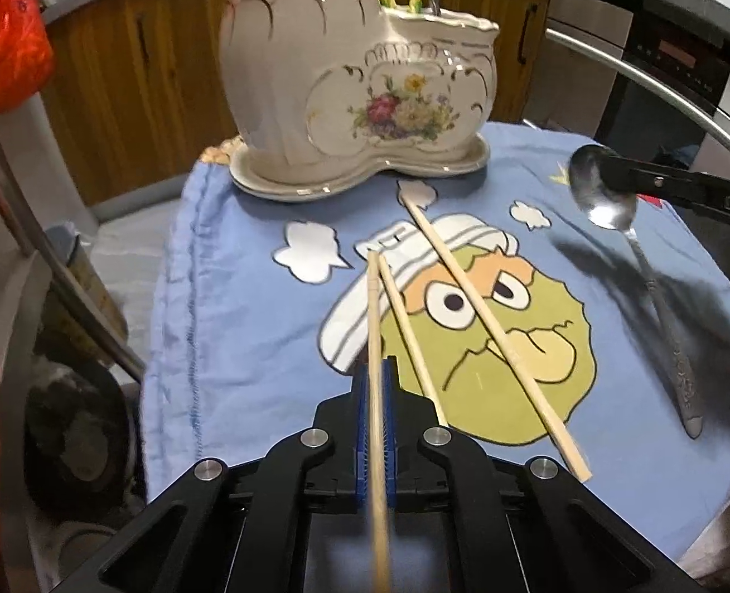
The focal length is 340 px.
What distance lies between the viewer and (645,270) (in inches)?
6.88

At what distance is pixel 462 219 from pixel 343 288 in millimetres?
94

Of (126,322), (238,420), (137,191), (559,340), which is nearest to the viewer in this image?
(238,420)

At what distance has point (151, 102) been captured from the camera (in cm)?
72.5

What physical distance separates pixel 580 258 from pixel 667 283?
84 millimetres

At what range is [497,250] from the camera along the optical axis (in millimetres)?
195

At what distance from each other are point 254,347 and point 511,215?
183mm

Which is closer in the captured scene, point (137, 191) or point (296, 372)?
point (296, 372)

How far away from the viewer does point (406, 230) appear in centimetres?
20.1

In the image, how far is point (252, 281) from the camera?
0.171 meters

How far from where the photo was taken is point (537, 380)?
142 millimetres

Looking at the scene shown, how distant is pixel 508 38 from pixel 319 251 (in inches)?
29.56

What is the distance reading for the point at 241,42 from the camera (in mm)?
121

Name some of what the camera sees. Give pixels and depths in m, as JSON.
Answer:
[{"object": "spoon", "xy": [603, 191], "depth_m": 0.155}, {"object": "holder", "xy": [360, 84], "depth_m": 0.148}, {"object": "cloth", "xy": [242, 319], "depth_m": 0.156}]

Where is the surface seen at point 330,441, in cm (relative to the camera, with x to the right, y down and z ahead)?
(-0.8, 3.3, 7.5)

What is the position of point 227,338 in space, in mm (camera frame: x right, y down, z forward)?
(-63, 19, 149)

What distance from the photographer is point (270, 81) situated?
13.4 cm

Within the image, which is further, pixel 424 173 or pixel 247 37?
pixel 424 173
